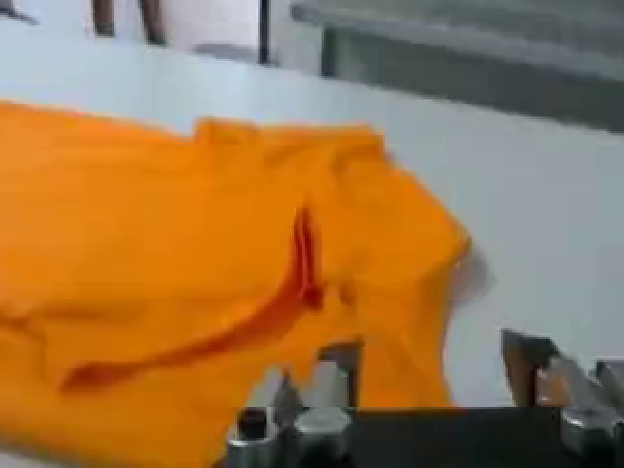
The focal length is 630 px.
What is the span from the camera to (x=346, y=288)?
356 millimetres

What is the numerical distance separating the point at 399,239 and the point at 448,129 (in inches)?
9.81

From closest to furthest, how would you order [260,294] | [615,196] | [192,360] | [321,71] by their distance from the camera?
[192,360] → [260,294] → [615,196] → [321,71]

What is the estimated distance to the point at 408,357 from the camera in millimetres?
312

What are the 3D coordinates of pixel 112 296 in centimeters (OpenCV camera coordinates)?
(-10.1, 3.2, 34.8)

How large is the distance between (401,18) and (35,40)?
32.91 inches

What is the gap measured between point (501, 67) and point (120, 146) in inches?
52.50

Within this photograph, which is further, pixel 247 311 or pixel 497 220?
pixel 497 220

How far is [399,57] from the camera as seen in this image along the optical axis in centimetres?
171.8

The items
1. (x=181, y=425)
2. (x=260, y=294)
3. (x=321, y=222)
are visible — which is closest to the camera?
(x=181, y=425)

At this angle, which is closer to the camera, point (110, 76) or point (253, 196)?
point (253, 196)

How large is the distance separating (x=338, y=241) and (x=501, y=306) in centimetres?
10.9

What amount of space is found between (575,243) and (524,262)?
0.057 meters

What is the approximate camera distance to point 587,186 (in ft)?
1.701

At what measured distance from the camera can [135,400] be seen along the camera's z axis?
288 millimetres

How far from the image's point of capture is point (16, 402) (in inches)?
11.32

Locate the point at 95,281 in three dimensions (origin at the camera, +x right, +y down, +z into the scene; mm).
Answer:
(-113, 25, 361)

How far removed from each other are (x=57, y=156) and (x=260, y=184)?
0.499ft

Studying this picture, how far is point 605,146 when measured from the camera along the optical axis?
60.7 cm

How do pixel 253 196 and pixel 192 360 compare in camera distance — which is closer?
pixel 192 360

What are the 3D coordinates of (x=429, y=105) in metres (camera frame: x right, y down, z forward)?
(0.129, -0.141, 0.673)

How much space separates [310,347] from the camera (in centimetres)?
32.3

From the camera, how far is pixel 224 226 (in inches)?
16.50
